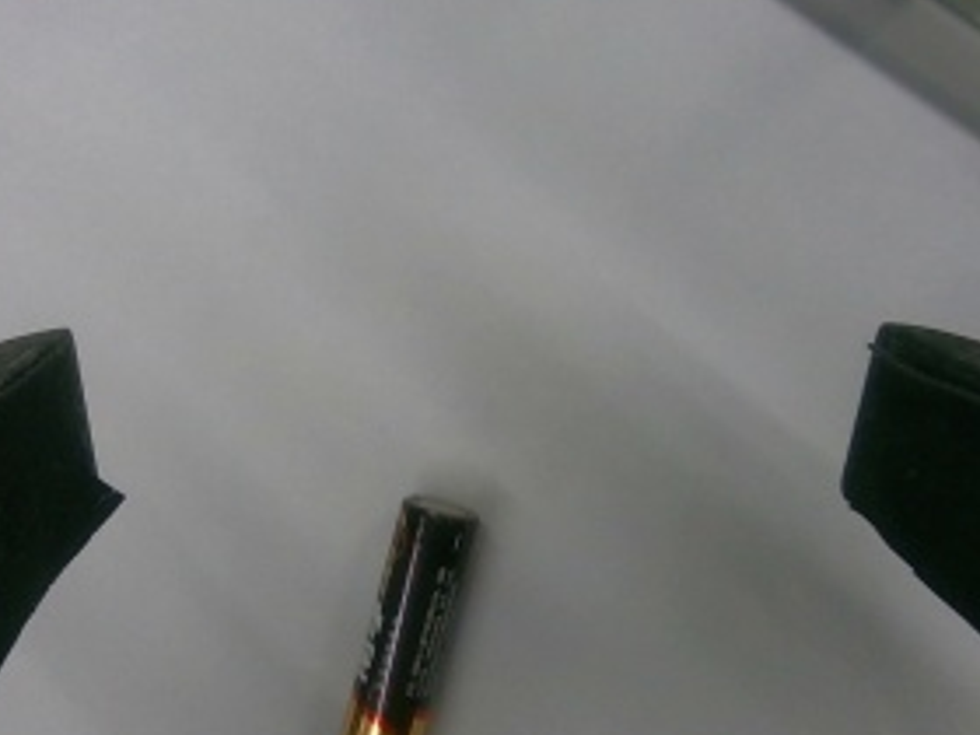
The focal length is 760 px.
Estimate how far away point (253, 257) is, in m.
0.149
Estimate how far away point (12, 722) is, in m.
0.158
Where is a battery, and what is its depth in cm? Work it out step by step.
Position in the image: (407, 638)
Edge pixels: (373, 639), (447, 658)
Size in the image = √((447 − 373)² + (658 − 639)²) = 76 px
Physical size ≈ 1.3 cm
Distance = focal length × physical size ÷ size in the image = 760 × 1.3 ÷ 76 = 13.0 cm
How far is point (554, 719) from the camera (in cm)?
13.6
